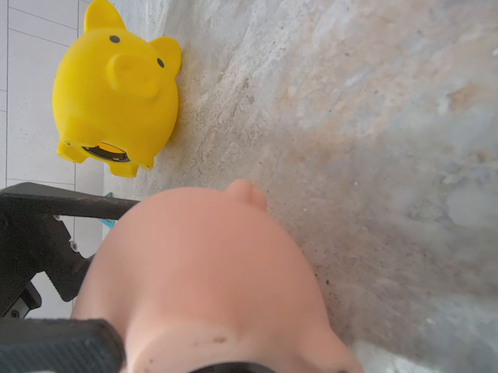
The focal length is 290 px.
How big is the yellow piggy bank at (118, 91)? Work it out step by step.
Actual size ≈ 11.4 cm
Opposite edges: (85, 159), (144, 40)
Apparent size = √((144 - 85)² + (159 - 40)²) = 133 px
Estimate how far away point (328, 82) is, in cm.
13.4
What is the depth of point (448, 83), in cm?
9.5
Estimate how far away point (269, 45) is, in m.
0.168
